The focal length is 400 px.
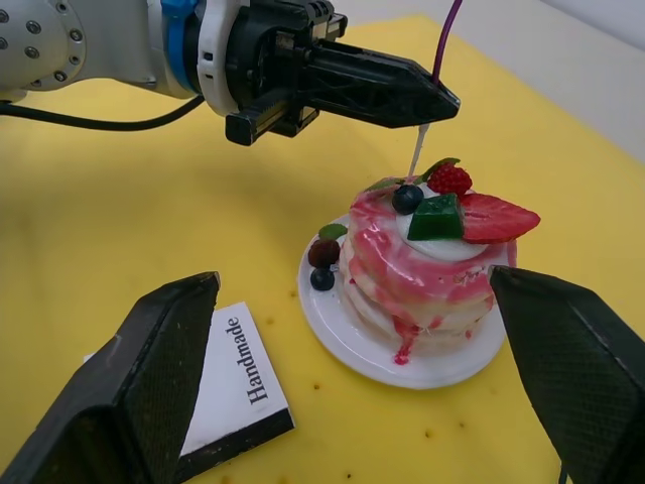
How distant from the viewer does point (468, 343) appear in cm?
21.0

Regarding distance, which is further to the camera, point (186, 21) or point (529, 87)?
point (529, 87)

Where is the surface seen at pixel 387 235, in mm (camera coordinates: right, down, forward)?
(30, -2, 182)

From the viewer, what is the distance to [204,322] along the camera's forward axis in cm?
9.1

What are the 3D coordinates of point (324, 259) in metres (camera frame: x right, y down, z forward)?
(0.001, 0.011, 0.230)

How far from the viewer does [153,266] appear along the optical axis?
0.793 feet

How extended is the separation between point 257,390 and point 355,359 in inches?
2.01

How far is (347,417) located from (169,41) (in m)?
0.20

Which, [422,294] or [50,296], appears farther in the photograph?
[50,296]

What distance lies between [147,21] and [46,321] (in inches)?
6.55

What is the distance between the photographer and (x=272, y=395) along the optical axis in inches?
7.49

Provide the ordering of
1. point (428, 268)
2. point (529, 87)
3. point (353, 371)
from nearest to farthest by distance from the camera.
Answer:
point (428, 268), point (353, 371), point (529, 87)

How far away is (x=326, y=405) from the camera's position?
0.20 m

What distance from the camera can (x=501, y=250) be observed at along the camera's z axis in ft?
0.59

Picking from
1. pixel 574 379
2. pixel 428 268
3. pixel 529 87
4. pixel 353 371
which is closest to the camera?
pixel 574 379

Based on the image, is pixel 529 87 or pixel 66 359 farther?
pixel 529 87

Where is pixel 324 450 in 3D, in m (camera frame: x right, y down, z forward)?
(0.001, 0.099, 0.186)

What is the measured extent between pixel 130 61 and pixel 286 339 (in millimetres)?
166

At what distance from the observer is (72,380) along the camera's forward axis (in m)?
0.06

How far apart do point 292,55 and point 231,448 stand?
0.18m

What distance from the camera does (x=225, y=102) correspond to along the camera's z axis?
19.1 centimetres

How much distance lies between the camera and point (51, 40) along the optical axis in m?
0.18

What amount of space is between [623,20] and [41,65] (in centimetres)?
70.3
